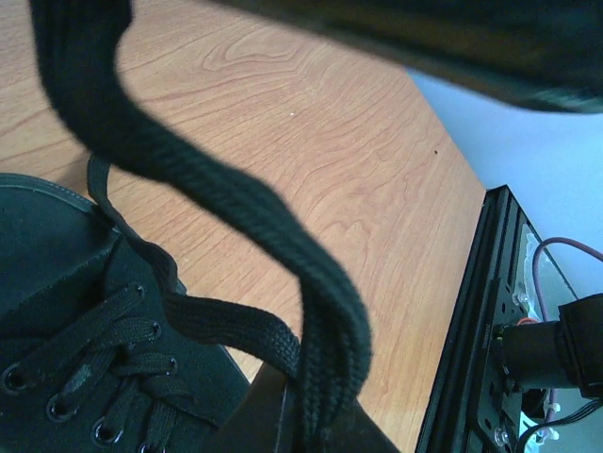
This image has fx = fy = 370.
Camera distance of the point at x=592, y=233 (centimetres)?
57.8 cm
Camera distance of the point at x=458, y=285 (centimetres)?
40.2 cm
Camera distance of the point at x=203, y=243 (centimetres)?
22.1 cm
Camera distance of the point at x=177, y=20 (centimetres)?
26.9 cm
